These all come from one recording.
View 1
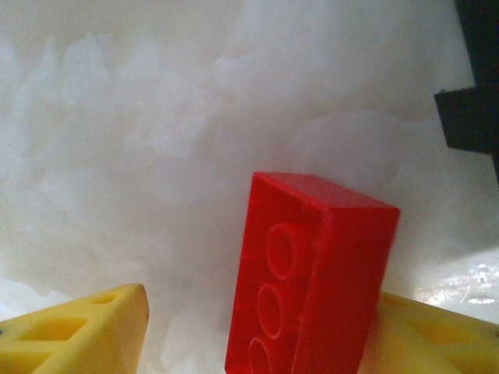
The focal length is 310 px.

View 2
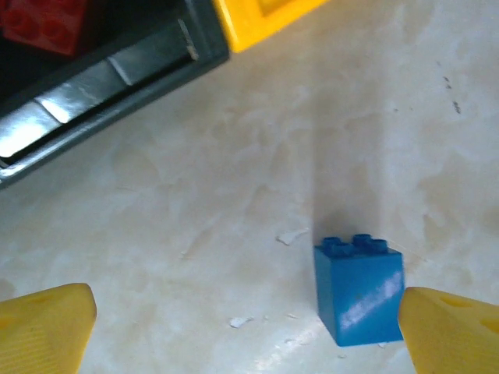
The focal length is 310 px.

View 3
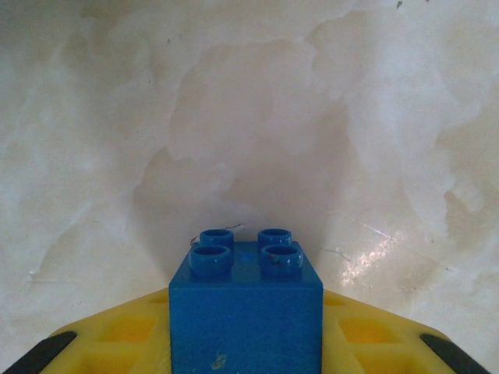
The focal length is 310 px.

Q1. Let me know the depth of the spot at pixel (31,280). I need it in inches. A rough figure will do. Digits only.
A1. 4

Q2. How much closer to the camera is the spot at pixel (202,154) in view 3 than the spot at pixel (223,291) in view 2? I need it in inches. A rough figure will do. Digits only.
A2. 3

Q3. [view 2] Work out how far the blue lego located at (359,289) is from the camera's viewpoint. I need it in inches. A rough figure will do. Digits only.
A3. 5

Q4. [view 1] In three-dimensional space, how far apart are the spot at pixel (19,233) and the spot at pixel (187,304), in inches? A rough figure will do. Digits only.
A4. 3

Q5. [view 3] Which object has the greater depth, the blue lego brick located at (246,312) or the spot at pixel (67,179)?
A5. spot at pixel (67,179)

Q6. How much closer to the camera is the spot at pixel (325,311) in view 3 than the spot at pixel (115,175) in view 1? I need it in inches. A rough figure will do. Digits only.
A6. 1

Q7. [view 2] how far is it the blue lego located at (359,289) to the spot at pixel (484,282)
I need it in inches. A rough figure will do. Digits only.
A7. 3

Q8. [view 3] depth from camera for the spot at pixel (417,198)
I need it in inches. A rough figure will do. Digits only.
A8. 4

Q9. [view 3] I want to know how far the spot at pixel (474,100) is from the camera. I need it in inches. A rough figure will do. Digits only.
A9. 4

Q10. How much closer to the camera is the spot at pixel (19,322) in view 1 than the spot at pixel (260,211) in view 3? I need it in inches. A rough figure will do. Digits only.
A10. 1

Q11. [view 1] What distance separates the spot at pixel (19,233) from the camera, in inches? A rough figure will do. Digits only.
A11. 4

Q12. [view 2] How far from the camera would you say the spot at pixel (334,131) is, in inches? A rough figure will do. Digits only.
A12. 6

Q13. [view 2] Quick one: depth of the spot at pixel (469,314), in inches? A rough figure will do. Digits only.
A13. 3

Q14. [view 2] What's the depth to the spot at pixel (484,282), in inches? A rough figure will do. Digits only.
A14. 6

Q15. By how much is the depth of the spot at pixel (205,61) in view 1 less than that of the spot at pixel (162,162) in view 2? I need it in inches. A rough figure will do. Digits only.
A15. 3

